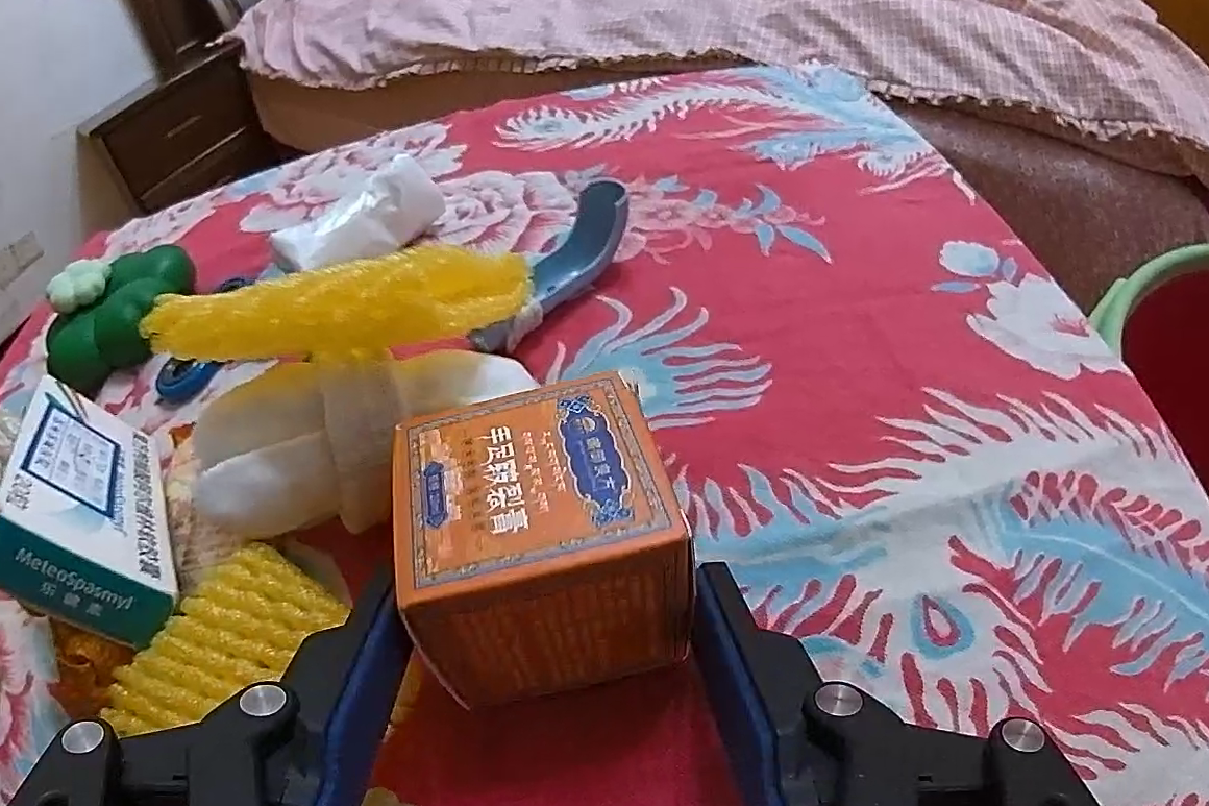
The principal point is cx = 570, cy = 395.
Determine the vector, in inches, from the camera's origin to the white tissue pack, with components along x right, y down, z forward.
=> -3.1, -3.1, 9.7
